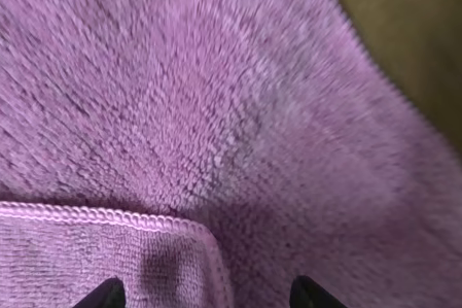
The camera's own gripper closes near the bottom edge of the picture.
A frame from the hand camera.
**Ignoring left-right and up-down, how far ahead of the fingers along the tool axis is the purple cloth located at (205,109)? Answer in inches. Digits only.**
1.6

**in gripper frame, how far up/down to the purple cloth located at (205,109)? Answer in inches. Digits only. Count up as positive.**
1.8

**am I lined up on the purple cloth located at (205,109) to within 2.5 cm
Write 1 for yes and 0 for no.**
0

